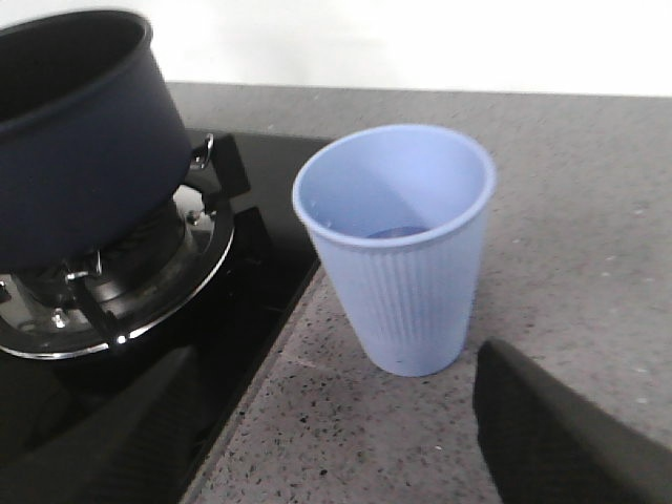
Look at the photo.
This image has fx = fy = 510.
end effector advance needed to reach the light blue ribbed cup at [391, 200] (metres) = 0.148
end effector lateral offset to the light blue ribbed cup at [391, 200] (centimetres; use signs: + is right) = +2.7
